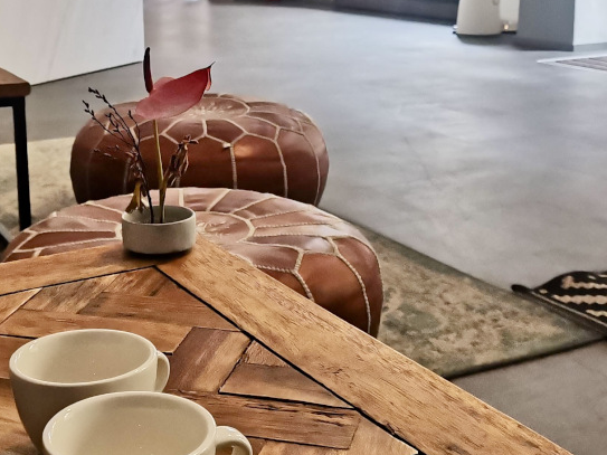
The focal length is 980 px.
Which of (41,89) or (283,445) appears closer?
(283,445)

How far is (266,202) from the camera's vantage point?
66.0 inches

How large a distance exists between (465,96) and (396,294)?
2367 mm

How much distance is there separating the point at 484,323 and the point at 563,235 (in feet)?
2.09

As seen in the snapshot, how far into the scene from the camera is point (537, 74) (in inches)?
190

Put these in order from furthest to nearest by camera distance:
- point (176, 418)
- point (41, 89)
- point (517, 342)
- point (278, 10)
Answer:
point (278, 10) → point (41, 89) → point (517, 342) → point (176, 418)

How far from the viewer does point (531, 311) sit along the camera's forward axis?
196cm

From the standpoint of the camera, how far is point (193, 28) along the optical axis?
650cm

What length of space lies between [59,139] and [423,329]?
75.9 inches

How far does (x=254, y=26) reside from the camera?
670cm

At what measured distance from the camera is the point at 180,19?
7.05 meters

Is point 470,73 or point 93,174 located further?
point 470,73

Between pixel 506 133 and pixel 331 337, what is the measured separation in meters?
2.80

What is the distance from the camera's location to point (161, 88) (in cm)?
82

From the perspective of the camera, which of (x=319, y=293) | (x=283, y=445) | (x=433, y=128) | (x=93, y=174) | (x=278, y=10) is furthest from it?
(x=278, y=10)

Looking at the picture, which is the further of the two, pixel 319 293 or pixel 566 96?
pixel 566 96

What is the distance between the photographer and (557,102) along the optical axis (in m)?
4.12

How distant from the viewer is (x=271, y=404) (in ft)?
2.41

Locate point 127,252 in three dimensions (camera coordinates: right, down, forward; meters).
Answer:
(-0.19, 0.03, 1.06)

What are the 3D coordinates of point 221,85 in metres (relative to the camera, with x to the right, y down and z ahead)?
(-0.37, -0.64, 4.37)

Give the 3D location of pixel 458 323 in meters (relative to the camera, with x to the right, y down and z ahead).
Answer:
(0.29, 0.18, 1.89)

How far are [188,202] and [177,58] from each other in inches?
146

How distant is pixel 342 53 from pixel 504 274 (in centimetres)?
347
